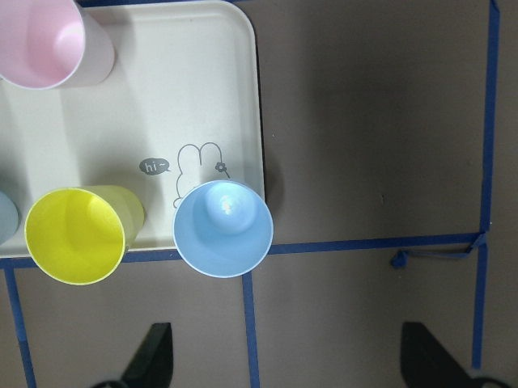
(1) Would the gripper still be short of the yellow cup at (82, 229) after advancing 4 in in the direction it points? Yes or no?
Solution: yes
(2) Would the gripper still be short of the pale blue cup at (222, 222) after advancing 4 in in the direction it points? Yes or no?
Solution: yes
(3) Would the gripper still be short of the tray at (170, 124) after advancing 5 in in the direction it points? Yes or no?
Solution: yes
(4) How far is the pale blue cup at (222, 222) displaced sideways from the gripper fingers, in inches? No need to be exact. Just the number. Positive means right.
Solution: -2
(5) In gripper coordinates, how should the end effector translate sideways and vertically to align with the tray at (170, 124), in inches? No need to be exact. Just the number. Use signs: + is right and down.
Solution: [-4, -4]
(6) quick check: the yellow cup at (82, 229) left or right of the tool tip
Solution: left
